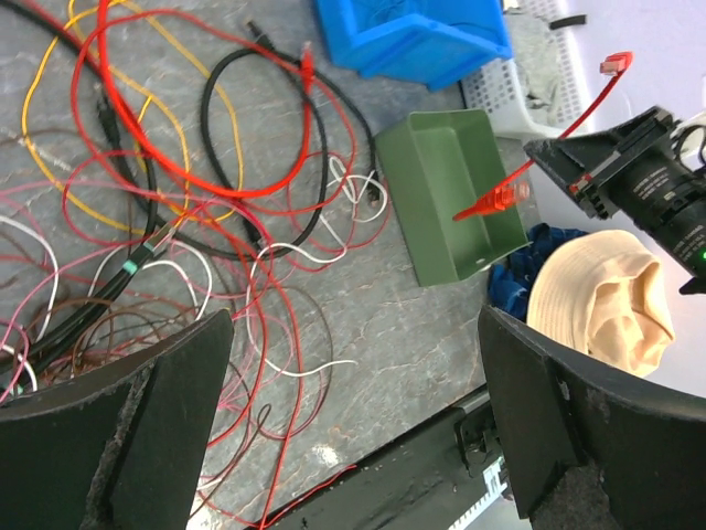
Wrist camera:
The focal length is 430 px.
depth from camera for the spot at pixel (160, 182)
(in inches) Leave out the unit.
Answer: 13.6
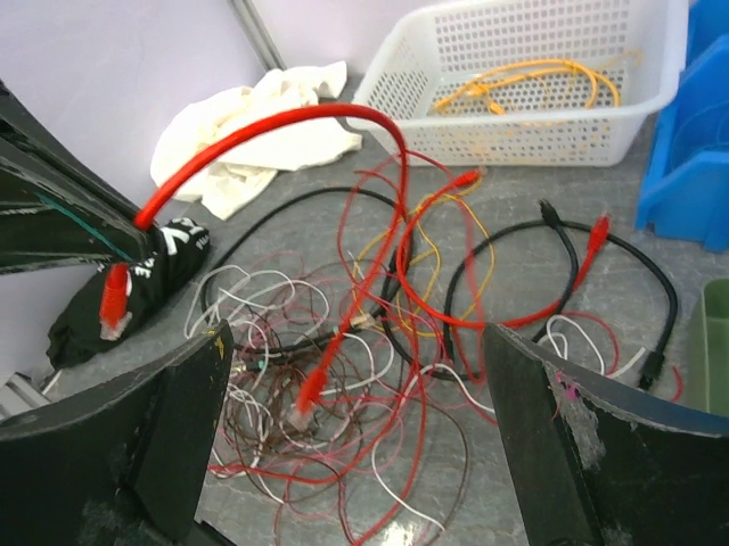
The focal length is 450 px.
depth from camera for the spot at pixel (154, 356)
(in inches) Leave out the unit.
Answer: 22.9
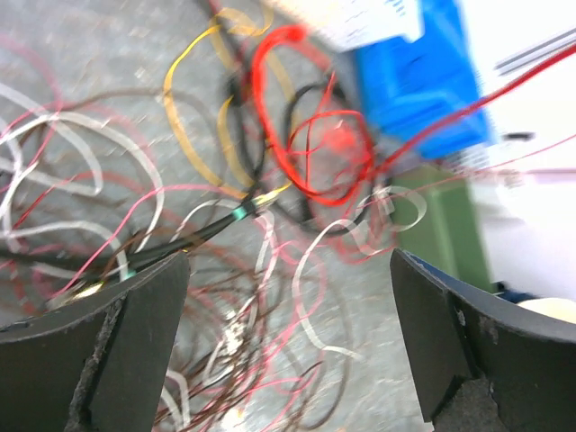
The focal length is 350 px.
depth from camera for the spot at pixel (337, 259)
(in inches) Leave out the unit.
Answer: 15.4
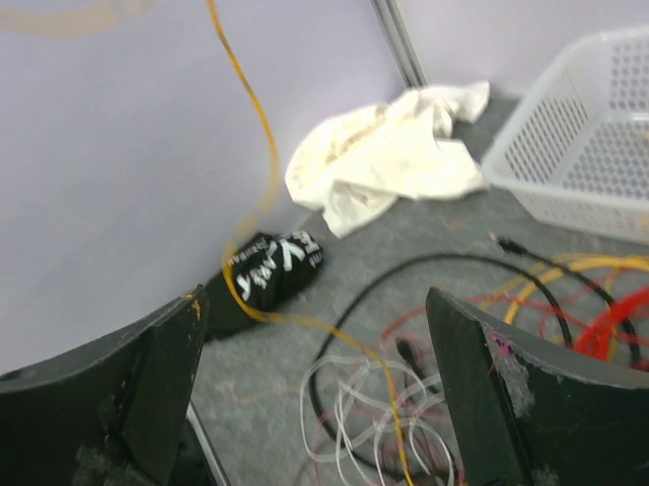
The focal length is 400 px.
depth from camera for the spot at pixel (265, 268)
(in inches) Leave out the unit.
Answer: 23.4
